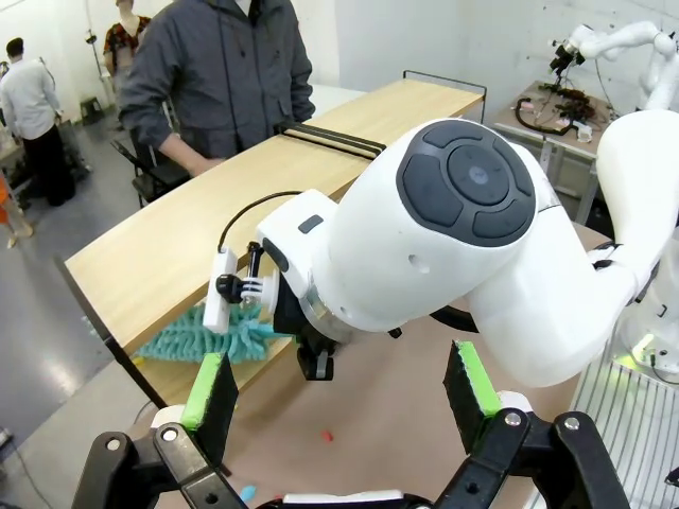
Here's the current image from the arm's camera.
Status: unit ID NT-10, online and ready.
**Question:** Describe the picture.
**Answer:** A white robot arm reaches over a brown table beside a wooden shelf unit, with a black gripper with green pads in front and people in the background.

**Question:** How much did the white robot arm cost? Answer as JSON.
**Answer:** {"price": null, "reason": "The price can't be told from the photo."}

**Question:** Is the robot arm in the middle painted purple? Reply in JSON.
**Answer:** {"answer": "no"}

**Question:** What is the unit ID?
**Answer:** The unit ID is NT-10.

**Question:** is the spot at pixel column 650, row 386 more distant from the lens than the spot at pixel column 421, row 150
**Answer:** Yes

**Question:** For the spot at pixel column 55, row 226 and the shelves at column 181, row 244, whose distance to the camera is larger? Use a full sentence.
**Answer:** Of the spot at pixel column 55, row 226 and the shelves at column 181, row 244, the more remote from the camera is the spot at pixel column 55, row 226.

